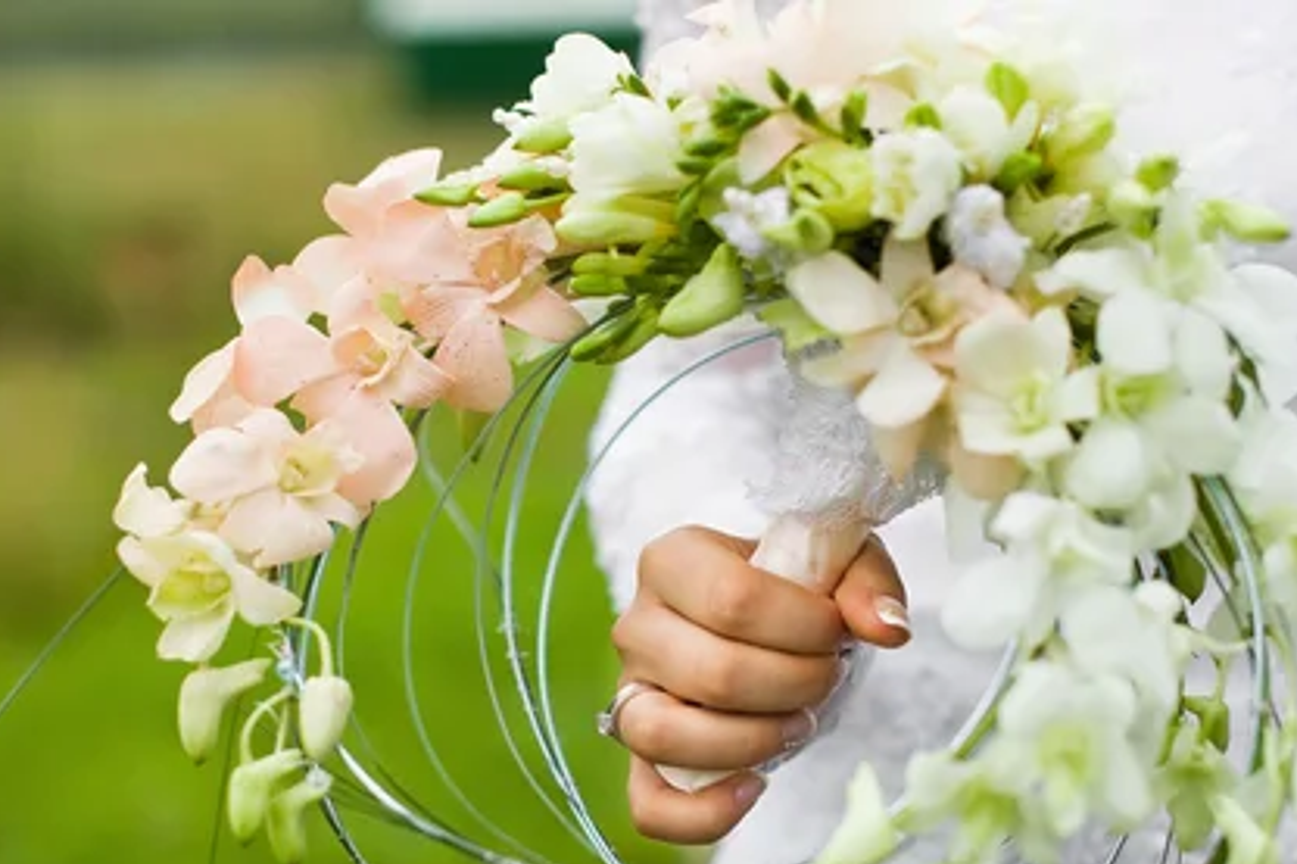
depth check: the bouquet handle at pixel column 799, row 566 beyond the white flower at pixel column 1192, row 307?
Yep
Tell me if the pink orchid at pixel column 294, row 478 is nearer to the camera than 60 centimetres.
Nope
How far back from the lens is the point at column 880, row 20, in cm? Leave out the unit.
97.0
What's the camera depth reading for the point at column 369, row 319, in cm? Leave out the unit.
103.5
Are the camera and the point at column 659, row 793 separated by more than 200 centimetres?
Nope
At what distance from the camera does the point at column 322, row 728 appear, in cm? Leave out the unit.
99.5
